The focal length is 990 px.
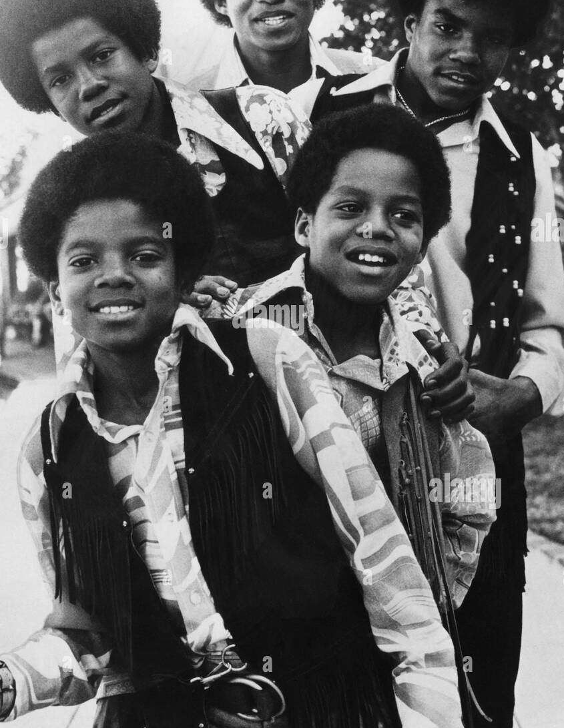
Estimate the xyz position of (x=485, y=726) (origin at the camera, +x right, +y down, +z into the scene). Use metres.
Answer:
(0.61, 1.09, 2.98)

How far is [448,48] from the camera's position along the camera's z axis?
2876 millimetres

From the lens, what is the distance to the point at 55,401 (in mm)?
2823

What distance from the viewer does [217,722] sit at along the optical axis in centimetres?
279

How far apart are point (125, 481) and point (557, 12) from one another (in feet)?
6.26

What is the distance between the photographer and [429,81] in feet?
9.51

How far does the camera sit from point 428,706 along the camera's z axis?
8.98ft

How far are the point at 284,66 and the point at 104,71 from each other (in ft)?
1.76

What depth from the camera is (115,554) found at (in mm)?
2756

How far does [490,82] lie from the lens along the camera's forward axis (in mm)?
2914

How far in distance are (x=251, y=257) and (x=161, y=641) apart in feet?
3.66

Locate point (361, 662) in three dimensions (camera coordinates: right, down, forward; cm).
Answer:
(22, 84, 280)

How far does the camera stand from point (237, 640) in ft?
9.16

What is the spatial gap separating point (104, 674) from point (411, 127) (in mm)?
1789

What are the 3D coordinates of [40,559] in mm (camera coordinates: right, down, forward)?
(-704, 569, 2873)

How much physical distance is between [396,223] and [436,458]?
682mm

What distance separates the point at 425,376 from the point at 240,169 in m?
0.80

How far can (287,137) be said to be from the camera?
9.31 ft
